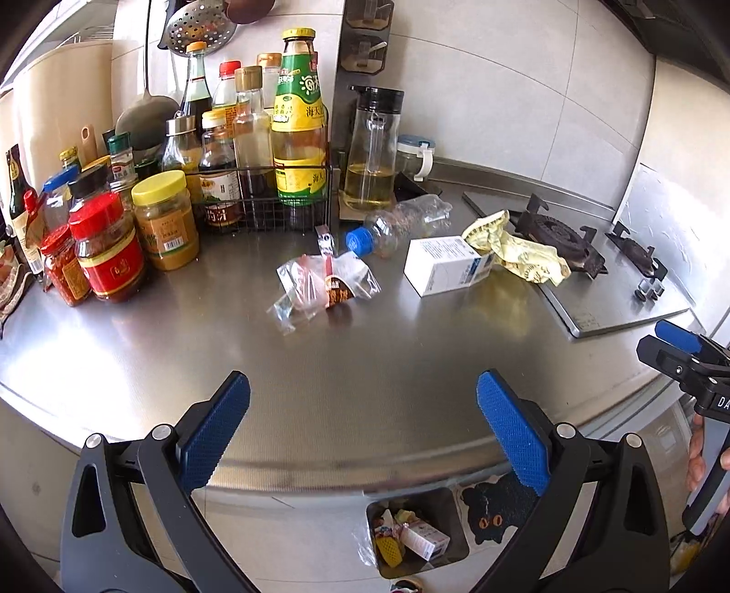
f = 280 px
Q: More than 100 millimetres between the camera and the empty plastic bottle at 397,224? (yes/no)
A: Yes
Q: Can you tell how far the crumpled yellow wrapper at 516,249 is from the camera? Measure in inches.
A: 11.4 inches
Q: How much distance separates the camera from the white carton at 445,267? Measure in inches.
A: 10.9 inches
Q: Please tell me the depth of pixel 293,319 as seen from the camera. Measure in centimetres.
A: 25.3 centimetres
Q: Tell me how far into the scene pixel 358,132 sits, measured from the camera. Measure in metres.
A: 0.346 metres
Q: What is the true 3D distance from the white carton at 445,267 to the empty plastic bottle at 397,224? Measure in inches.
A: 2.9 inches
